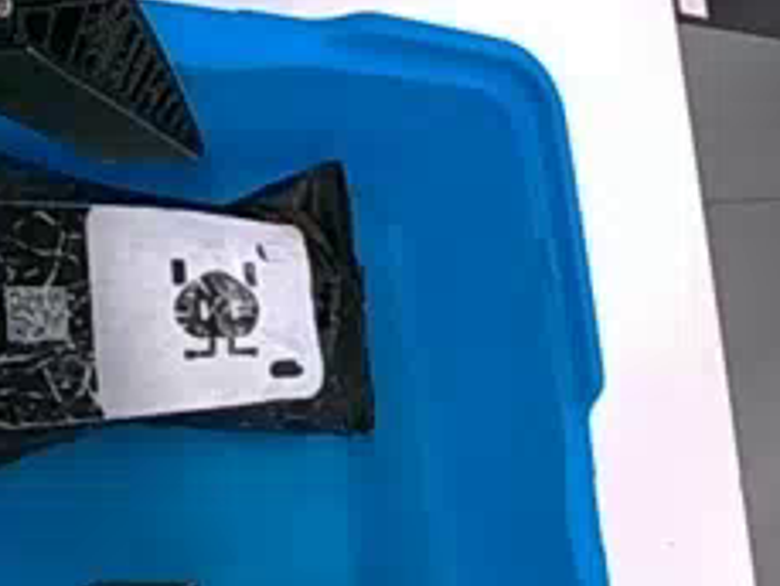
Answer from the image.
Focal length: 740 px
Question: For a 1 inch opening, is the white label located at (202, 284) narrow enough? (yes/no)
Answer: No

